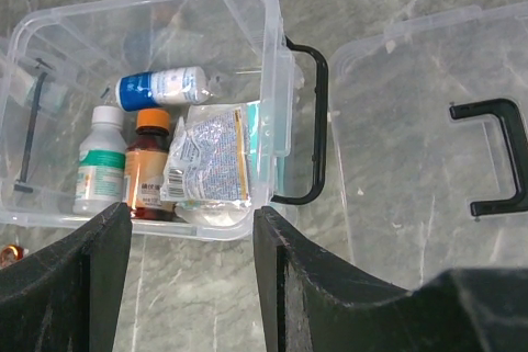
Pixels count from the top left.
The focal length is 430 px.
Figure out whether the black handle @ x=525, y=199 lies left or right of the hand. -> Right.
Which way should the end effector shift to line up with the white bottle @ x=101, y=165, left or right? -> Left.
Please report the distance between the lens and the white bottle @ x=101, y=165. (in cm) -> 37.7 centimeters.
